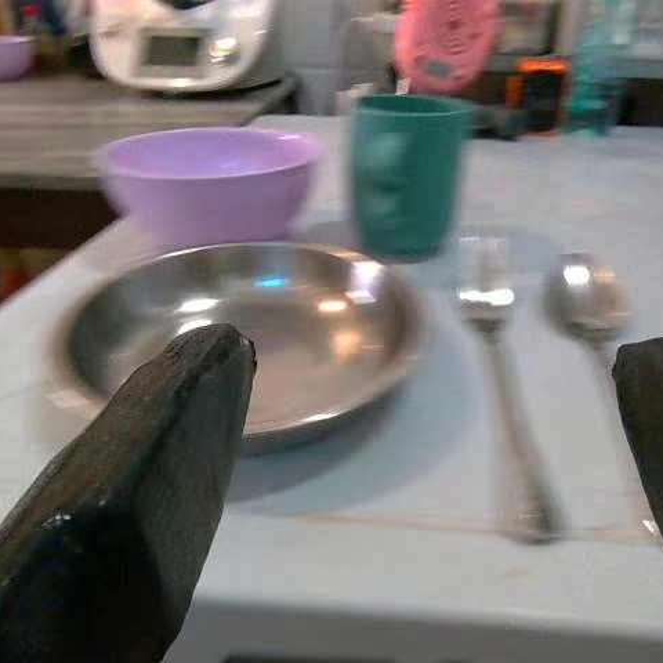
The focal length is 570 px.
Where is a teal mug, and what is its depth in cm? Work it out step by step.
Location: (408, 137)
Edge pixels: (351, 170), (458, 181)
Span in pixels = √((458 − 351)² + (181 − 170)²) = 108 px
Actual span ≈ 6.7 cm
Depth = focal length × actual span ÷ span in pixels = 570 × 6.7 ÷ 108 = 35.4 cm
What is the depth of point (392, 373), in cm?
21.3
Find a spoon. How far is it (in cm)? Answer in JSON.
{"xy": [586, 300], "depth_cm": 30.1}
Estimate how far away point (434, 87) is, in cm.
74.8
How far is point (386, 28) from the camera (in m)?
0.855
